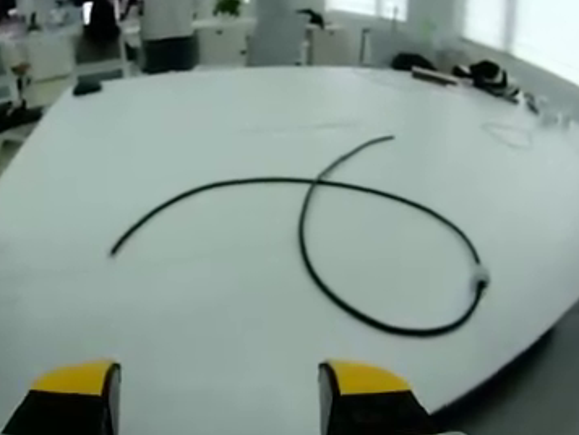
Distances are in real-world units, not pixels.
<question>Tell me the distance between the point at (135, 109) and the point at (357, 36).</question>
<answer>approx. 357.6 cm</answer>
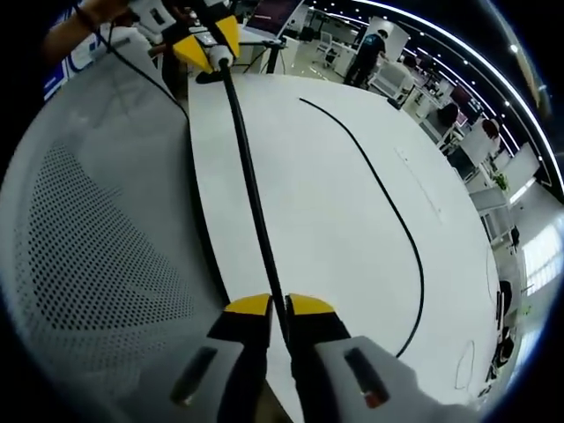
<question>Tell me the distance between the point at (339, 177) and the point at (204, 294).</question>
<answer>approx. 31.5 cm</answer>
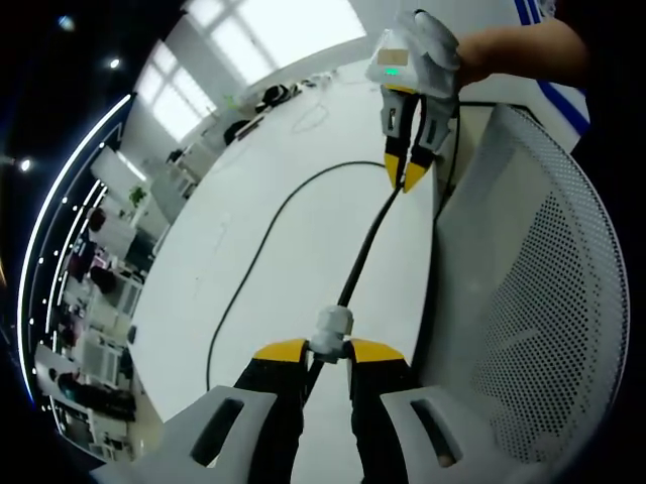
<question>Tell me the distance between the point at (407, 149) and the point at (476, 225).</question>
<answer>approx. 12.1 cm</answer>
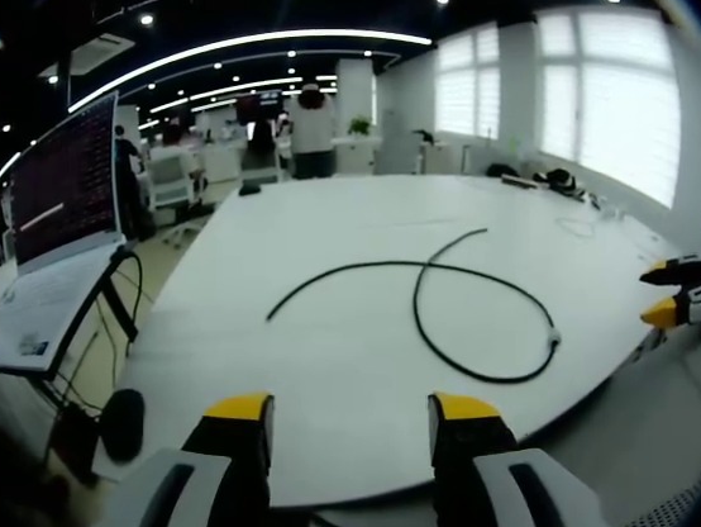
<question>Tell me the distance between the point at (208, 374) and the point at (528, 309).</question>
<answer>approx. 49.1 cm</answer>
